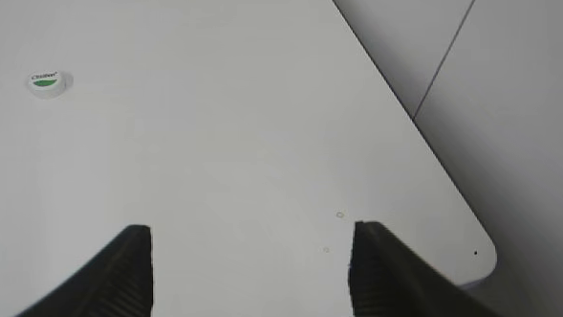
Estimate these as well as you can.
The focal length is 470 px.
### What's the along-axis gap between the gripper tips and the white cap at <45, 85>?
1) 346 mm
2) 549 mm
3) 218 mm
1

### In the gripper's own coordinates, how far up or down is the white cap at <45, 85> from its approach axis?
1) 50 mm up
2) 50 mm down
2

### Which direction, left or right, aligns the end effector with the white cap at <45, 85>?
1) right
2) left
2

